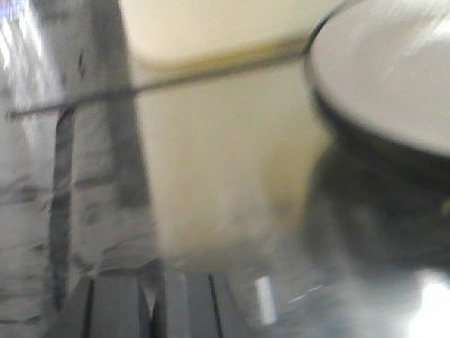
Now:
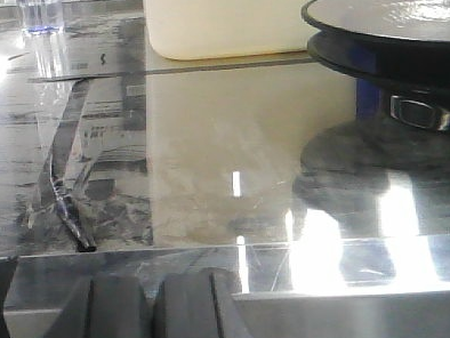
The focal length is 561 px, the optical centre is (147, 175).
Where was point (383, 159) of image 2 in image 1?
[402, 247]
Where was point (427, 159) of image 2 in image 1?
[448, 245]
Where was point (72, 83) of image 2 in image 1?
[54, 119]
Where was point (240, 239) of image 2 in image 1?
out of view
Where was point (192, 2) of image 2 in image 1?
[174, 9]
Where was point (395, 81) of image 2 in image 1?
[415, 175]
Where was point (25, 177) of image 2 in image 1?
[29, 304]
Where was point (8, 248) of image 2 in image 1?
out of view
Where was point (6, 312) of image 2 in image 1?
out of view
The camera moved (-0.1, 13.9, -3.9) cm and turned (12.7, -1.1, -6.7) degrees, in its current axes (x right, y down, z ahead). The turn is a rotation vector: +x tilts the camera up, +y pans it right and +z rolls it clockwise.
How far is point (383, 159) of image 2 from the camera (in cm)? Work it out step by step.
Match in image 1: (402, 247)
Lens distortion: small
Without the rotation = (402, 247) rotated by (-12.7, 1.1, 6.7) degrees = (413, 413)
Disparity in y = 413 − 159 = 254 px
Pixels from centre = 413 − 175 = 238 px
Depth = (focal length × move down − pixels from centre × move ahead) / disparity = (561 × 13.9 − 238 × (-3.9)) / 254 = (7797.9 − (-928.2)) / 254 = 8726.1 / 254 = 34.4 cm
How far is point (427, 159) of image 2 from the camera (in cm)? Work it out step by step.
Match in image 1: (448, 245)
Lens distortion: small
Without the rotation = (448, 245) rotated by (-12.7, 1.1, 6.7) degrees = (463, 417)
Disparity in y = 417 − 159 = 258 px
Pixels from centre = 417 − 175 = 242 px
Depth = (focal length × move down − pixels from centre × move ahead) / disparity = (561 × 13.9 − 242 × (-3.9)) / 258 = (7797.9 − (-943.8)) / 258 = 8741.7 / 258 = 33.9 cm
